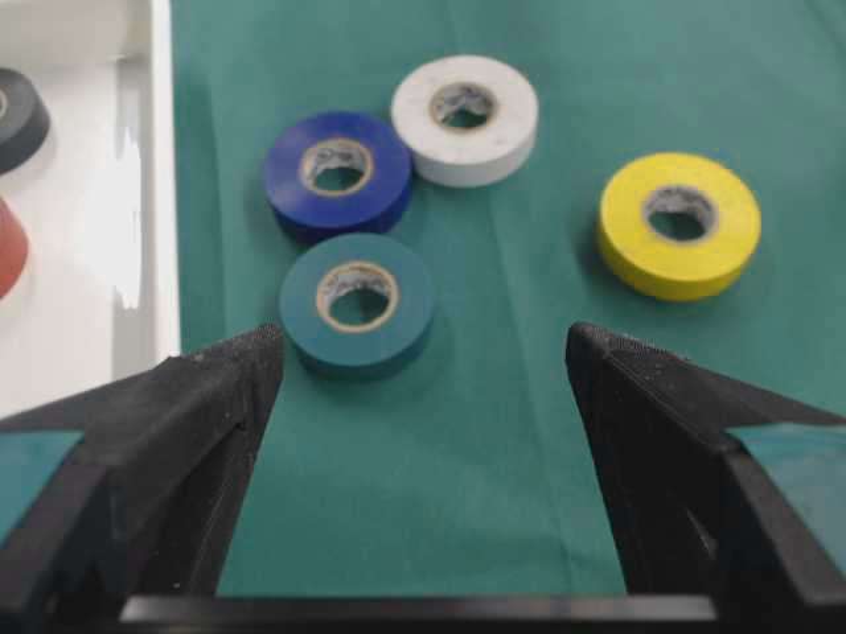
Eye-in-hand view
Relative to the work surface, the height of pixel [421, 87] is 17 millimeters.
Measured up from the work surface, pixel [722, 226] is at 18 millimeters.
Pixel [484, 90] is 17 millimeters above the work surface.
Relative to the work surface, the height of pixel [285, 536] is 0 millimeters.
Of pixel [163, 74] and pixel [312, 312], pixel [312, 312] is lower.
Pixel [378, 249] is 18 millimeters above the work surface.
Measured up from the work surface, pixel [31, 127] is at 17 millimeters.
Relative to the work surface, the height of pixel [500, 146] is 18 millimeters.
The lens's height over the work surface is 345 millimeters.
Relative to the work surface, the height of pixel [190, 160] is 0 millimeters.
